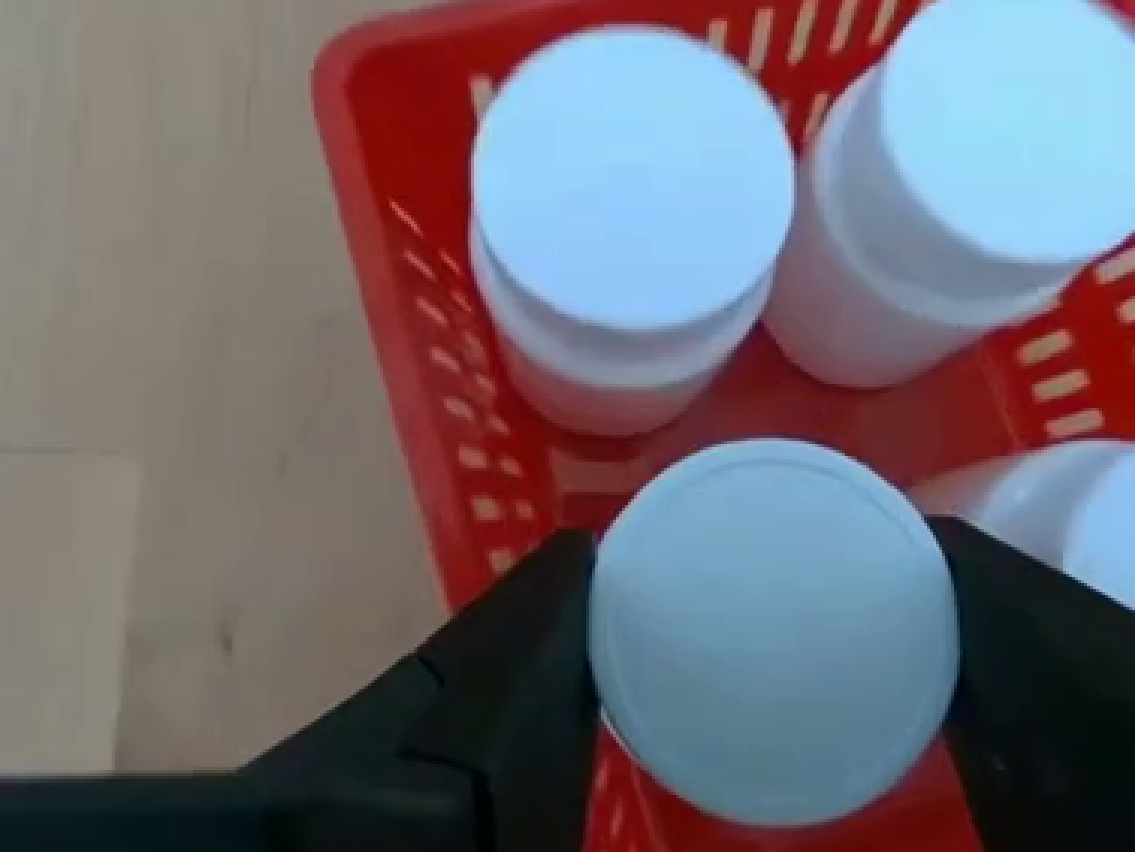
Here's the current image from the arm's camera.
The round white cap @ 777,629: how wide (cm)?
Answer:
I'd put it at 3 cm.
